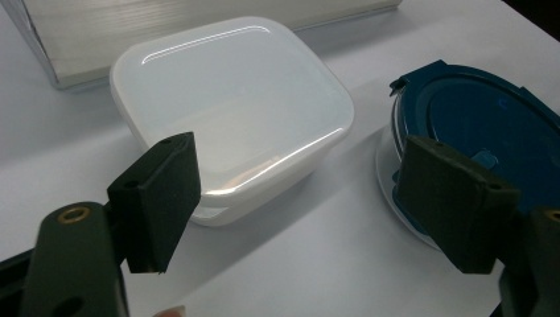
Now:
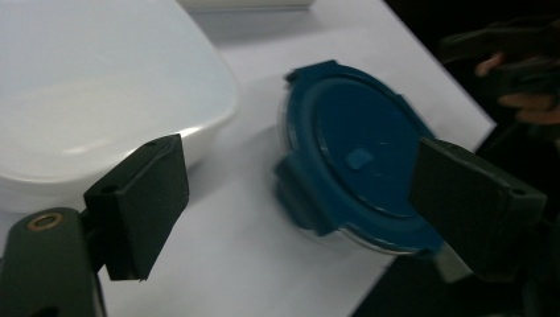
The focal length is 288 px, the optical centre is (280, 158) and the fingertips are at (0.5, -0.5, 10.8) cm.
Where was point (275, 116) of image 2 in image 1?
[388, 126]
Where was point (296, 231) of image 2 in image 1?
[410, 237]
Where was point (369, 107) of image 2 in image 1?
[488, 106]
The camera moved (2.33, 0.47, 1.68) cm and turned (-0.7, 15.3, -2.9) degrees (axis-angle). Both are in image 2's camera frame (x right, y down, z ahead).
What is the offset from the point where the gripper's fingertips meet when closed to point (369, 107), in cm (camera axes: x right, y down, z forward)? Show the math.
Match in image 1: (488, 106)
Lens distortion: small, but the shift is too small to rely on once the turn is undone
Depth by eye ≈ 22.1 cm
Right of the camera = (x - centre x) * depth / focal length = (369 - 280) * 22.1 / 288 = 6.8 cm
Down from the camera = (y - centre y) * depth / focal length = (107 - 158) * 22.1 / 288 = -3.9 cm
Offset = (right, down, depth) - fingertips = (6.8, -3.9, 22.1) - (0.5, -0.5, 10.8) = (6.3, -3.4, 11.3) cm
Between the fingers? no
